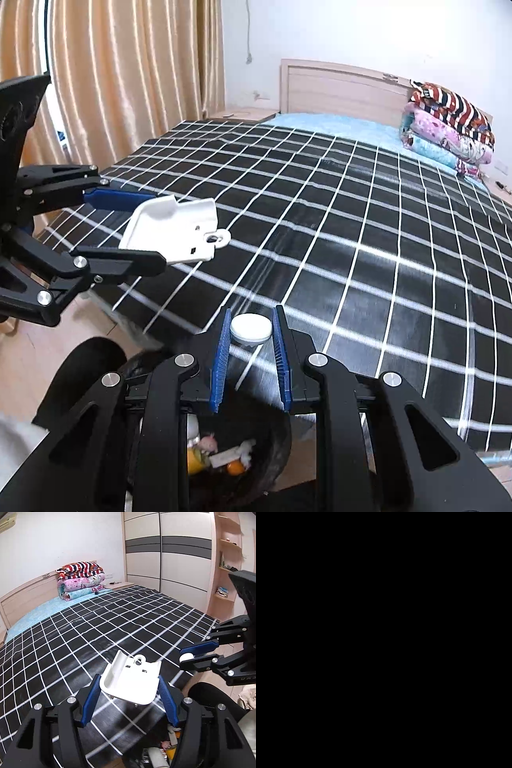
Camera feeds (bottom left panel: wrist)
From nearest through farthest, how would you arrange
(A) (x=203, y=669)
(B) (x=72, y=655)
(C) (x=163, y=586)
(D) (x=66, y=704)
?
(D) (x=66, y=704), (A) (x=203, y=669), (B) (x=72, y=655), (C) (x=163, y=586)

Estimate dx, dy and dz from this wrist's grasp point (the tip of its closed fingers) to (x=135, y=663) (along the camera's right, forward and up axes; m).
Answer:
(0.008, 0.021, 0.013)

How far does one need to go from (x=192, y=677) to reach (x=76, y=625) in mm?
352

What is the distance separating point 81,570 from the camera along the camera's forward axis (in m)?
1.33

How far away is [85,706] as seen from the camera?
0.07 m

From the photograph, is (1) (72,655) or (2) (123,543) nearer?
(1) (72,655)

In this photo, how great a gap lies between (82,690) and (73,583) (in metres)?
1.60

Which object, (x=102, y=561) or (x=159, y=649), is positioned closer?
(x=159, y=649)

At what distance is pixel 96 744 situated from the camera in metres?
0.12

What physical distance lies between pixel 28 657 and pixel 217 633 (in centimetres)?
43.2

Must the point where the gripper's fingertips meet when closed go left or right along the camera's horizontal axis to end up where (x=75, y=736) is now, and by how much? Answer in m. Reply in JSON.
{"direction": "left", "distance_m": 0.029}

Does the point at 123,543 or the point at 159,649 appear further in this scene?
the point at 123,543

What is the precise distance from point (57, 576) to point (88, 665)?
6.208 feet

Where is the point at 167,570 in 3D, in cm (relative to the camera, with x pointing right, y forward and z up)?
(61.9, 161.1, 111.1)

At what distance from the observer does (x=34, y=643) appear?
30.3cm

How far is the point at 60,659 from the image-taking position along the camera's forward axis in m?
0.25

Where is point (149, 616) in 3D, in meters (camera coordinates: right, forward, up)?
(0.071, 0.386, 0.079)

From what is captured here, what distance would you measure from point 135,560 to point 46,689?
239.1 centimetres

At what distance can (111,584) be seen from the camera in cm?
207.8

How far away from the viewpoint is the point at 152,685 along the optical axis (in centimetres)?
11.6

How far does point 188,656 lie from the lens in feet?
0.49

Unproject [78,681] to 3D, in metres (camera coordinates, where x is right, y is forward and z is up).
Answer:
(-0.095, 0.206, -0.078)

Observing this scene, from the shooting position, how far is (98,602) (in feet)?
1.60

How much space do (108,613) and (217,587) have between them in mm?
1950

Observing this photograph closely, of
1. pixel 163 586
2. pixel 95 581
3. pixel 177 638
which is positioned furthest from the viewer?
pixel 163 586

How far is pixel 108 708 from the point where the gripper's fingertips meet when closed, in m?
0.09

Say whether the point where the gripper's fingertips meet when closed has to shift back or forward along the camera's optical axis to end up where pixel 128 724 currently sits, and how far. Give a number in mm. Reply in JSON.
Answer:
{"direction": "forward", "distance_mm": 20}
